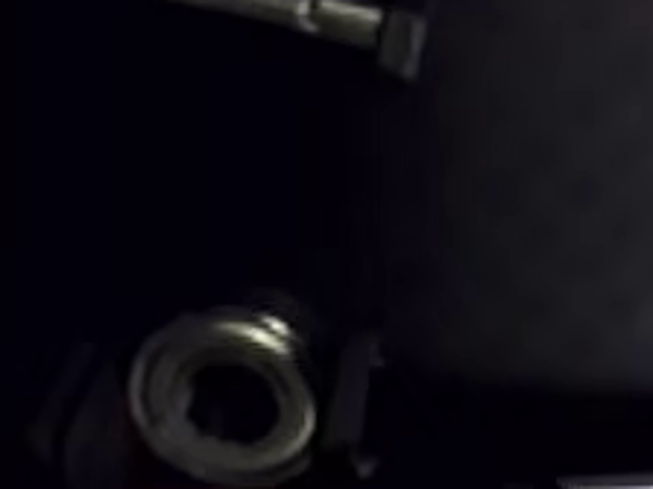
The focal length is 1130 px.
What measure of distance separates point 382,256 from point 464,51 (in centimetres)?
4.2

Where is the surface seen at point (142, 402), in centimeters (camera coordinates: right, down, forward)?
(-3.0, 2.6, 18.1)

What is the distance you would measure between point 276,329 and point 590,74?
0.072 m

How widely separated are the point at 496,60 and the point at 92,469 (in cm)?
9.7

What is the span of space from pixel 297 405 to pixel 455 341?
5.2 cm

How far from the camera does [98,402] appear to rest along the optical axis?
0.544 feet

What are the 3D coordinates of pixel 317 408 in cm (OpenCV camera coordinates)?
(-0.1, 2.6, 17.6)

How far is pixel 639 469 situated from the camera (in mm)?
216

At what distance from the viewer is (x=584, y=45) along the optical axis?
19.1 centimetres

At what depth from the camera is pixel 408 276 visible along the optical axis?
0.212 meters

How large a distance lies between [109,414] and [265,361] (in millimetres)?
26

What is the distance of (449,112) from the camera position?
198 millimetres

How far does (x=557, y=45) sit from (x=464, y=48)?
1.6cm

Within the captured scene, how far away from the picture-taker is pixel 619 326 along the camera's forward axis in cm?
21.5

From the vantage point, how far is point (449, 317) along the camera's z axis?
21.6 cm

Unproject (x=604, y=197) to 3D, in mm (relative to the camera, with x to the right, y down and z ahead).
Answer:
(51, -9, 203)

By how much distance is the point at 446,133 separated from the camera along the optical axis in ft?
0.654

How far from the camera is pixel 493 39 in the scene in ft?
0.628

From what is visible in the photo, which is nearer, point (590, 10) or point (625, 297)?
point (590, 10)
